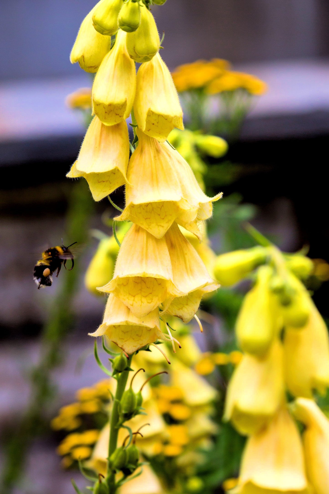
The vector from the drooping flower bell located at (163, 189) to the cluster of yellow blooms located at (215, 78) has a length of 225mm.
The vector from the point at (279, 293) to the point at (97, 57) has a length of 130mm.
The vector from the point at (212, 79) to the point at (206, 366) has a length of 171mm.
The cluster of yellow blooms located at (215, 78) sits 427mm from the camera.
